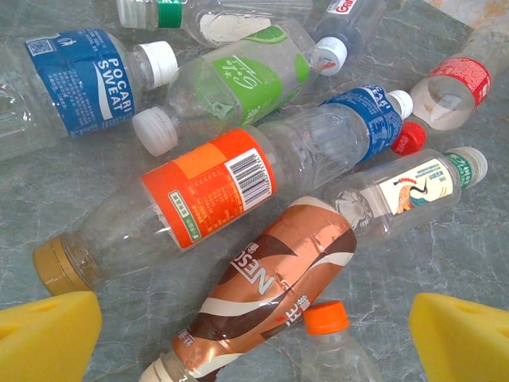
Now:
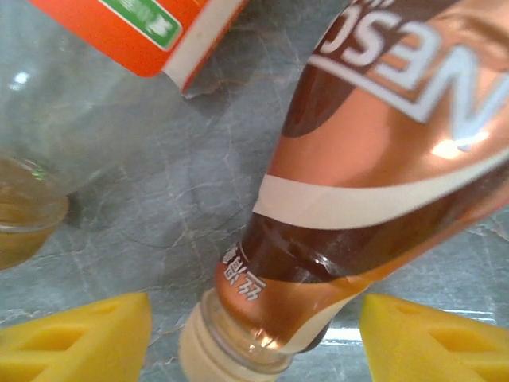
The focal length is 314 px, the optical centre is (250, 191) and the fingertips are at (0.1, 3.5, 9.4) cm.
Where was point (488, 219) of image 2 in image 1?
[283, 343]
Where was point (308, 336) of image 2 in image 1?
[203, 369]
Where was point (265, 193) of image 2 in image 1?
[204, 303]
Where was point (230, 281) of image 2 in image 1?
[180, 338]
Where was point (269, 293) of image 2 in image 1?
[195, 344]
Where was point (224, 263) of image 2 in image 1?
[179, 333]
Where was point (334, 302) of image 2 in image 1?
[219, 353]
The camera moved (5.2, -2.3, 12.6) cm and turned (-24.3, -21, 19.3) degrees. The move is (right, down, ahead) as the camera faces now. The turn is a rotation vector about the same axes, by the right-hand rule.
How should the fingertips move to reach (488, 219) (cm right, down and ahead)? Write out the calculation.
Match in image 1: (283, 343)
Lens distortion: small
Without the rotation = (283, 343) rotated by (24.3, 21, -19.3) degrees = (429, 170)
Disparity in x = 429 - 488 = -59 px
Pixels from centre = 429 - 250 = 179 px
Depth = (focal length * move right - pixels from centre * move ahead) / disparity = (314 * 5.2 - 179 * 12.6) / (-59) = (1632.8 - 2255.4) / (-59) = -622.6 / (-59) = 10.6 cm
Right of the camera = (x - centre x) * depth / focal length = (488 - 250) * 10.6 / 314 = 8.0 cm
Down from the camera = (y - centre y) * depth / focal length = (219 - 191) * 10.6 / 314 = 0.9 cm
Offset = (right, down, depth) - fingertips = (8.0, 0.9, 10.6) - (0.1, 3.5, 9.4) = (7.9, -2.6, 1.2) cm
Between the fingers? no
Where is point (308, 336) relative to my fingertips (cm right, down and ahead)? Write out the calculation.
Match in image 1: (203, 369)
Lens distortion: small
Without the rotation = (203, 369) rotated by (24.3, 21, -19.3) degrees = (353, 210)
Disparity in y = 210 - 336 = -126 px
Pixels from centre = 210 - 191 = 19 px
Depth = (focal length * move down - pixels from centre * move ahead) / disparity = (314 * (-2.3) - 19 * 12.6) / (-126) = (-722.2 - 239.4) / (-126) = -961.6 / (-126) = 7.6 cm
Right of the camera = (x - centre x) * depth / focal length = (308 - 250) * 7.6 / 314 = 1.4 cm
Down from the camera = (y - centre y) * depth / focal length = (336 - 191) * 7.6 / 314 = 3.5 cm
Offset = (right, down, depth) - fingertips = (1.4, 3.5, 7.6) - (0.1, 3.5, 9.4) = (1.3, 0.0, -1.8) cm
Between the fingers? yes
